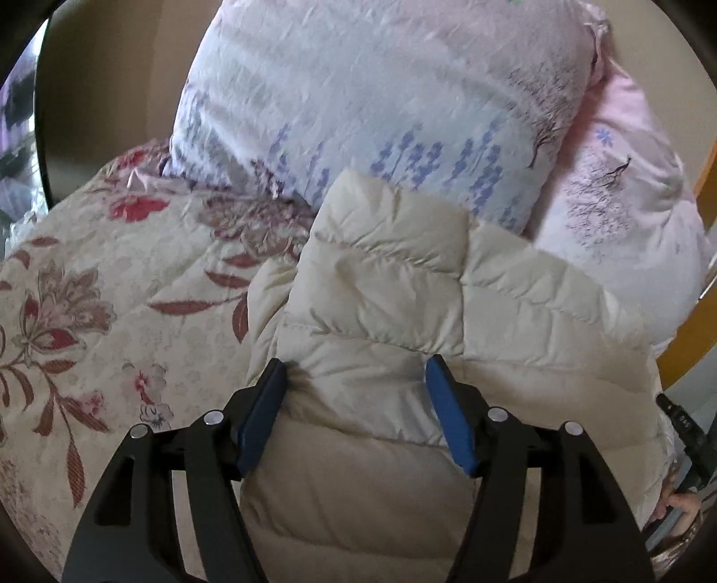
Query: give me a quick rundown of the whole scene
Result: A black gripper with blue finger pads is working at a puffy cream fabric item on a bed. The bed has a cream cover with red flowers, and pale printed pillows rest at the back against a beige headboard. At the right edge, a hand is holding a black device.
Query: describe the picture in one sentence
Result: A two-finger gripper is at a cream quilted, puffy fabric item on a bed with a floral cover and printed pillows.
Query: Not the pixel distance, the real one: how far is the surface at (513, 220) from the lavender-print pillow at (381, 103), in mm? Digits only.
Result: 158
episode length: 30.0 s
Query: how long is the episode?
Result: The episode is 30.0 s long.
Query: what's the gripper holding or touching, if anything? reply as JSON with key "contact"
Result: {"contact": "cream quilted puffy fabric item"}
